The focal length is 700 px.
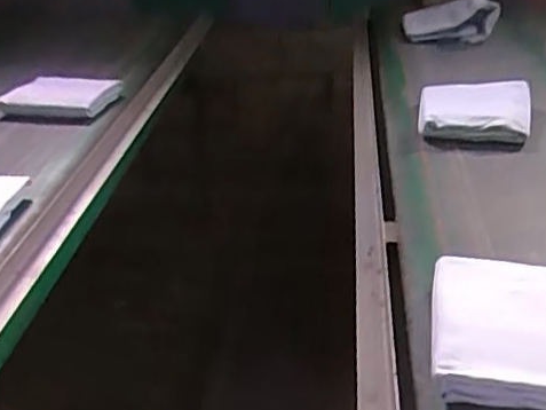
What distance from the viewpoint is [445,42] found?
1988mm

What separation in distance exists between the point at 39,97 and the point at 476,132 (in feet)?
2.98

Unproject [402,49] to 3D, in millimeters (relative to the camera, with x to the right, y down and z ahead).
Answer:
(373, -446, 2072)

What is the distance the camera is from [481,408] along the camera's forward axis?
27.76 inches

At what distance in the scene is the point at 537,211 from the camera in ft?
4.14

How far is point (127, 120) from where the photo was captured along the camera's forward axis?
1399 mm

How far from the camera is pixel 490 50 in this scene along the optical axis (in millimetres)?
1880

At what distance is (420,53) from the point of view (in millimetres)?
2018

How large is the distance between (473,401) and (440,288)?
175mm

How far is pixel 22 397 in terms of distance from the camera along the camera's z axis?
85.29 inches

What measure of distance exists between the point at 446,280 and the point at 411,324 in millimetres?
71

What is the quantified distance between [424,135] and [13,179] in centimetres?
74.8

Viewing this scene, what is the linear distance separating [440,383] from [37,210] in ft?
2.38

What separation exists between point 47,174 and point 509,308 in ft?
2.66

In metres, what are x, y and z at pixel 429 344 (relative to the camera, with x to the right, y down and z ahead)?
(0.173, 0.154, 0.770)

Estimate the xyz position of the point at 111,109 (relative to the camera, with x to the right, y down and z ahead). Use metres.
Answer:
(-0.331, -0.195, 1.440)

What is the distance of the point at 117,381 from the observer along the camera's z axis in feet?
7.08

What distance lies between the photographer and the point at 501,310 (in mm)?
785
